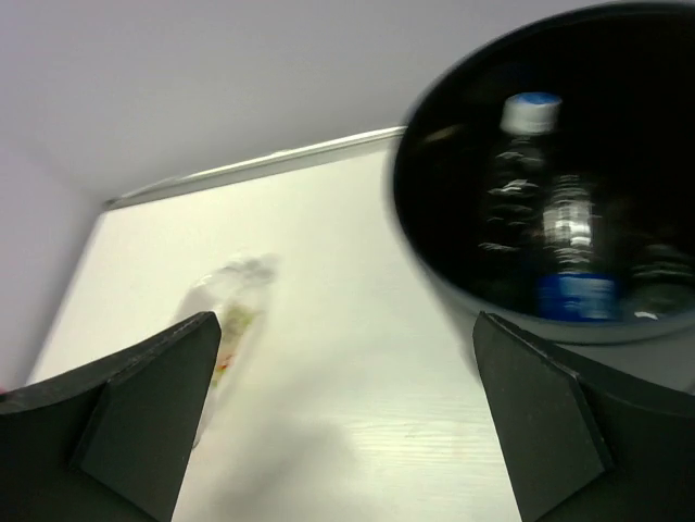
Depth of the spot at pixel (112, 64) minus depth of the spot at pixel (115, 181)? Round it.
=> about -10 inches
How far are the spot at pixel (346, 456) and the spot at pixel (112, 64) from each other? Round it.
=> about 27 inches
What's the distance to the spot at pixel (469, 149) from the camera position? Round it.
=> about 12 inches
